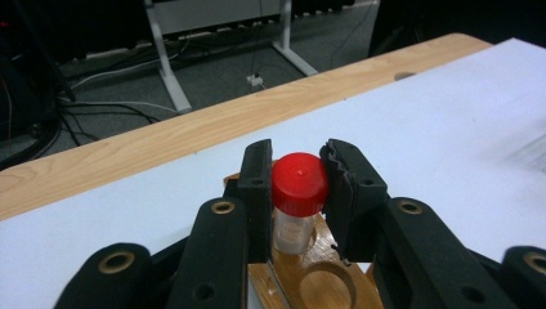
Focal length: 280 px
[INFO] distance from the red-capped tube @ [298, 193] to the surface at [128, 220]: 20 cm
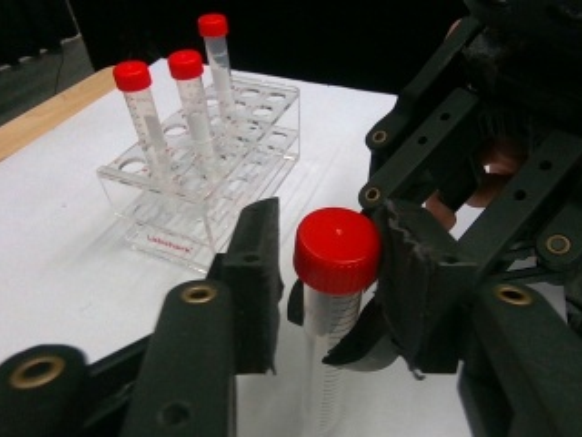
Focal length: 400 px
[INFO] distance from the tube @ [328, 335] to the red plastic cap @ [337, 248]: 3 cm
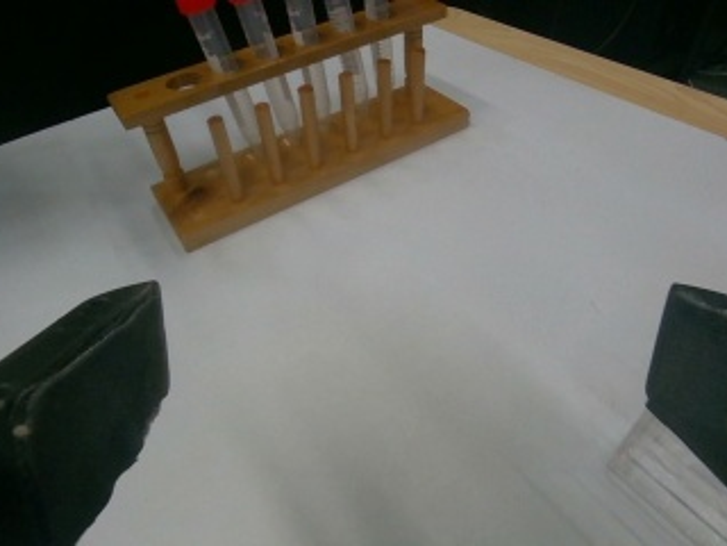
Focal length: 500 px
[INFO] distance from the surface at [194, 167] to the surface at [437, 333]: 24 cm
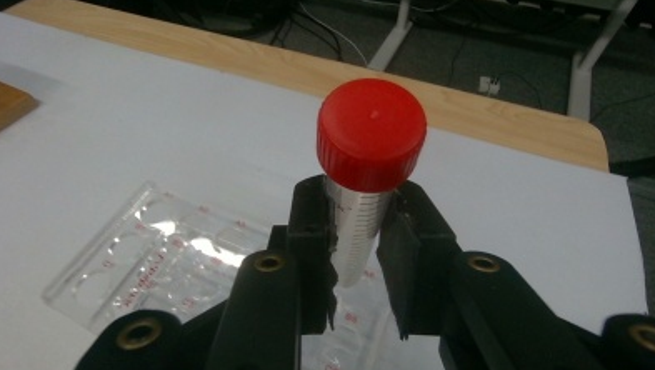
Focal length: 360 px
[INFO] distance from the surface at [422, 155] to the surface at [560, 120]: 18 cm
